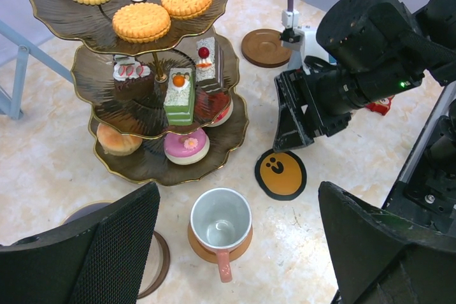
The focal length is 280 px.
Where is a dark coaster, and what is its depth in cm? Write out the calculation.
Pixel: (280, 169)
Opposite edges: (255, 174), (306, 174)
Span in the image = 306 - 255 = 51 px
Actual span ≈ 8.2 cm
Depth = focal length · actual span / span in the image = 280 · 8.2 / 51 = 45.0 cm
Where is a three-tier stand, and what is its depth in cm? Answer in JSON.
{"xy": [78, 21], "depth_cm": 22.9}
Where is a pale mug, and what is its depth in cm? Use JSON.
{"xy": [220, 218], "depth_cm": 37.7}
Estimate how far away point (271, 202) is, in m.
0.414
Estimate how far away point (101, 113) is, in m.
0.314
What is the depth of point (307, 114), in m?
0.361
